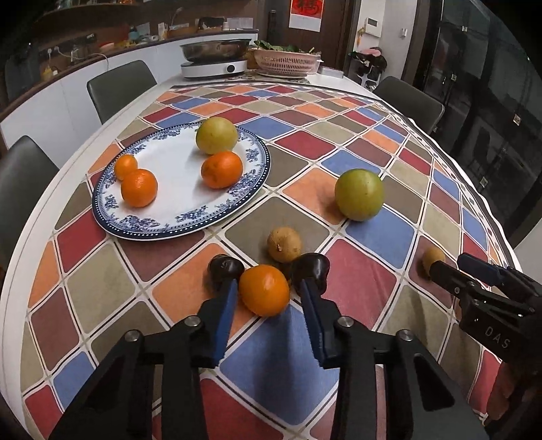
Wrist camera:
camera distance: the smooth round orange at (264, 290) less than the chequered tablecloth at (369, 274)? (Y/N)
Y
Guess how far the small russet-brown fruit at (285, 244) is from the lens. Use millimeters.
roughly 145 mm
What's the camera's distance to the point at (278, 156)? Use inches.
roughly 9.9 in
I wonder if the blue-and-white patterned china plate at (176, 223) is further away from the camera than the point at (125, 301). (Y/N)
Y
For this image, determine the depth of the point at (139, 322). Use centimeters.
roughly 12.1 cm
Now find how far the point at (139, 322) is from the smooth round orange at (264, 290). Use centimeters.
roughly 9.8 cm
